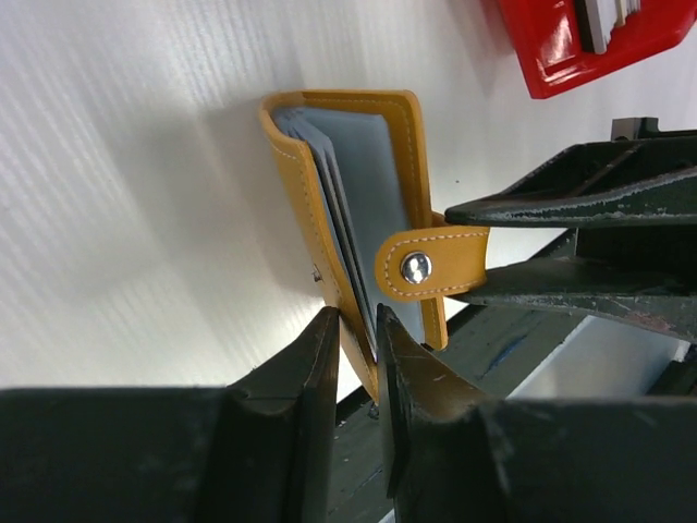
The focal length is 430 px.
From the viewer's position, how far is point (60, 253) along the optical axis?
0.468 feet

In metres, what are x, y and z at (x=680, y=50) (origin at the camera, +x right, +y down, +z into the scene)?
(0.299, -0.194, 0.386)

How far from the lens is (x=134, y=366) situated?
0.17 metres

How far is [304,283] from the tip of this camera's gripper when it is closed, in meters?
0.07

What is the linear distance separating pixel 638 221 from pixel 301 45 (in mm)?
137

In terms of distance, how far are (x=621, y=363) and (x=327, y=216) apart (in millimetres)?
617

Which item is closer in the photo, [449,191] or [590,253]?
[590,253]

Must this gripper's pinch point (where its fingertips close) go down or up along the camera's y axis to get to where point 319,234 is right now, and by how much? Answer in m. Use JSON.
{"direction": "up", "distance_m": 0.027}

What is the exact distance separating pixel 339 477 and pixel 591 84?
33.4 centimetres

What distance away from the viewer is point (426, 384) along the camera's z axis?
80 mm

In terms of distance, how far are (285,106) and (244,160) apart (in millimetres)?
28

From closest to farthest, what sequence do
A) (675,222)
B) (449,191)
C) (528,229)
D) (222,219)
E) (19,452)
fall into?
(19,452), (675,222), (222,219), (449,191), (528,229)

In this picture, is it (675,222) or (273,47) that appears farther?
(273,47)

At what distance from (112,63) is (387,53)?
0.382 feet

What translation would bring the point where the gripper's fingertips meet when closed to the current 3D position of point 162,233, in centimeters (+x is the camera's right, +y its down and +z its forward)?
(-7.4, -3.0, 1.2)

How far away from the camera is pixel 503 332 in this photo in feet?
1.14

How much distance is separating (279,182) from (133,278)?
0.229ft

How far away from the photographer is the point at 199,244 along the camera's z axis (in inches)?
6.77

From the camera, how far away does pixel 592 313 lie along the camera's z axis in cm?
13.2

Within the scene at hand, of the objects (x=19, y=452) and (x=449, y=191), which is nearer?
(x=19, y=452)

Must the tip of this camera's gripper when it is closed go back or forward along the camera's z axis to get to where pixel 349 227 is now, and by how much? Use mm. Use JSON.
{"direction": "back", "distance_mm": 18}

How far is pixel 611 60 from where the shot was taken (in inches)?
8.28

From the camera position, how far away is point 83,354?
15.8cm

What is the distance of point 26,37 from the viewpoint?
0.12 m

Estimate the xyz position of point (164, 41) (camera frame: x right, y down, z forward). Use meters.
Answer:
(-0.063, -0.074, 0.141)

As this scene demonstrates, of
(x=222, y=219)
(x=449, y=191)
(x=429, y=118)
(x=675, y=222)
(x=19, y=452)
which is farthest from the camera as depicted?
(x=449, y=191)

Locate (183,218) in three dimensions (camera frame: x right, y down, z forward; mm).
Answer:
(-66, -17, 164)
